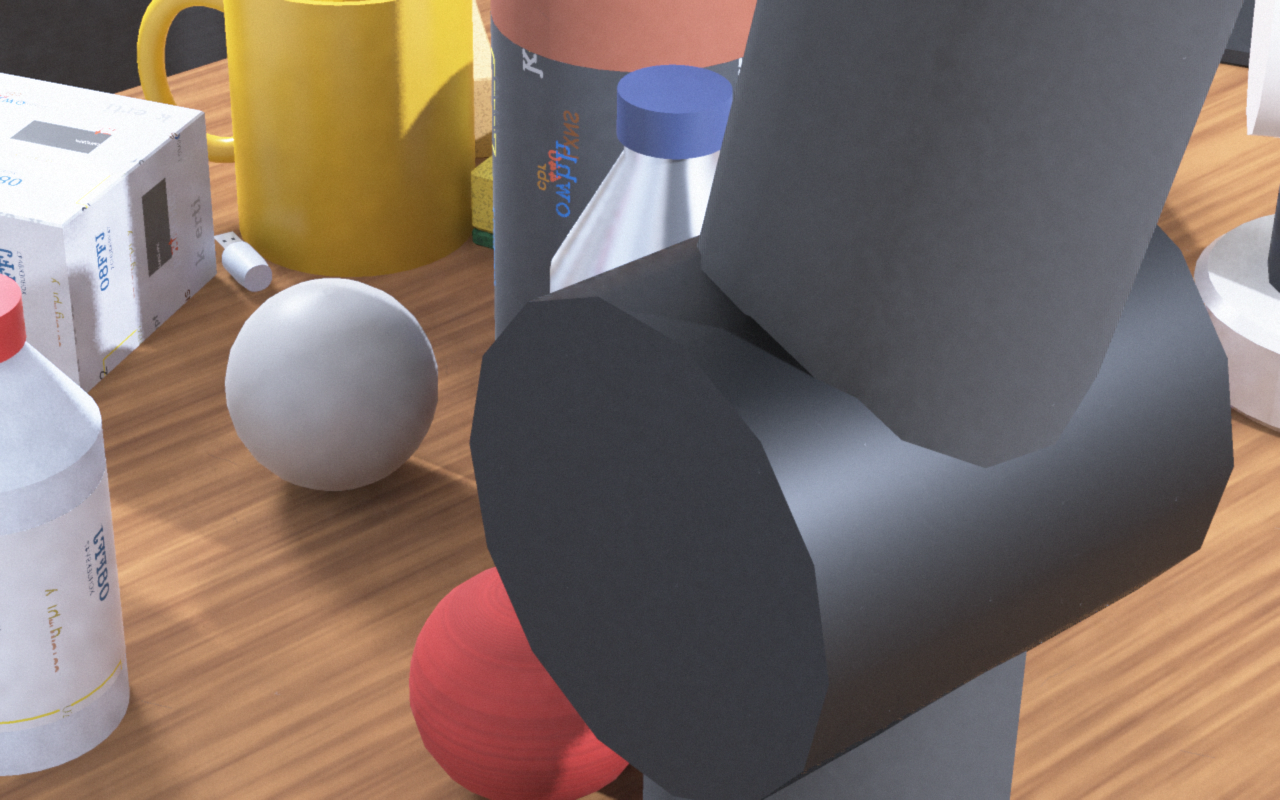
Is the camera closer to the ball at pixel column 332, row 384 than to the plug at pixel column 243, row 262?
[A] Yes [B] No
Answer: A
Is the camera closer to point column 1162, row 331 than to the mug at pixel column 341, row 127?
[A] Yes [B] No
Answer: A
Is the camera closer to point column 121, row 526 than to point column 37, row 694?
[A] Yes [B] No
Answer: B
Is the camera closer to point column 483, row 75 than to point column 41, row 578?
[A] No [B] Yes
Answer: A
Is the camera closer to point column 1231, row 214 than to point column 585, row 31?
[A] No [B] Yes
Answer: A
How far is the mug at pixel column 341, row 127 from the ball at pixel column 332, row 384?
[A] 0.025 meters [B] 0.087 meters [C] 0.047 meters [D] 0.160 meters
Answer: D
